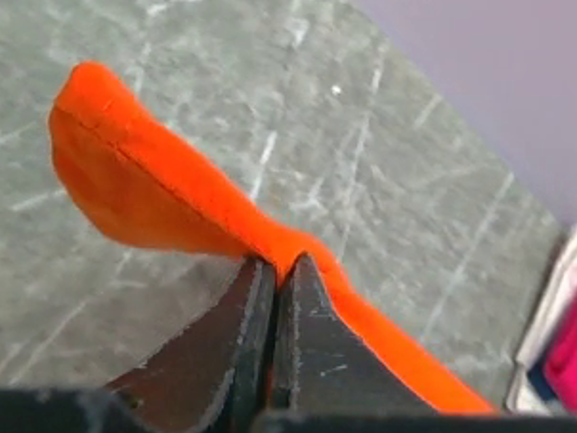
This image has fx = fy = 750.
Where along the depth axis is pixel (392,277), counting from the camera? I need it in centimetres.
roughly 70.9 cm
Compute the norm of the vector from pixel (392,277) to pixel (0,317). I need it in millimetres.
roughly 364 mm
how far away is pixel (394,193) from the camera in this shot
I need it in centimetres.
roughly 71.8 cm
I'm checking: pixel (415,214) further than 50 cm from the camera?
yep
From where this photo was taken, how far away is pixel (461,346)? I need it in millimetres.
roughly 771 mm
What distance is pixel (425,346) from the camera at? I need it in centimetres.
roughly 73.2 cm
